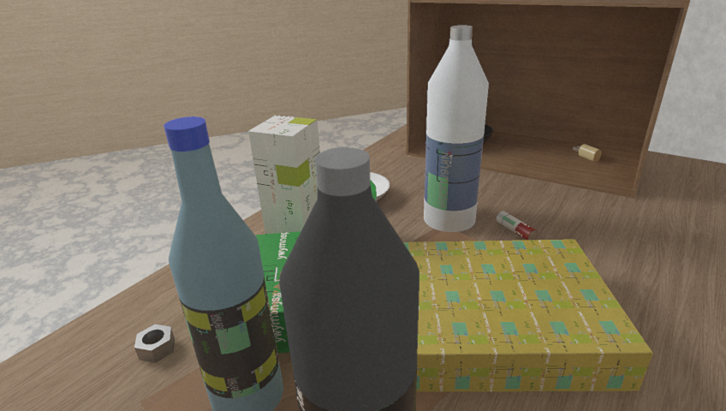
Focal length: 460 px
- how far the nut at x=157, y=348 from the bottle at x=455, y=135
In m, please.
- 0.480 meters
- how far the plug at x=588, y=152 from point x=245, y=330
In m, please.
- 0.827 meters
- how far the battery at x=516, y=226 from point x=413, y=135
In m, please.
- 0.390 meters
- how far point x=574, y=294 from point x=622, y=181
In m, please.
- 0.459 meters
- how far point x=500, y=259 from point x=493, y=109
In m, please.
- 0.626 meters
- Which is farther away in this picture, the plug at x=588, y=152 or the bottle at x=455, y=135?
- The plug
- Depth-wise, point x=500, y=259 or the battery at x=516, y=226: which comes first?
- Point x=500, y=259
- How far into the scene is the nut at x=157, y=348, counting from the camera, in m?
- 0.531 meters
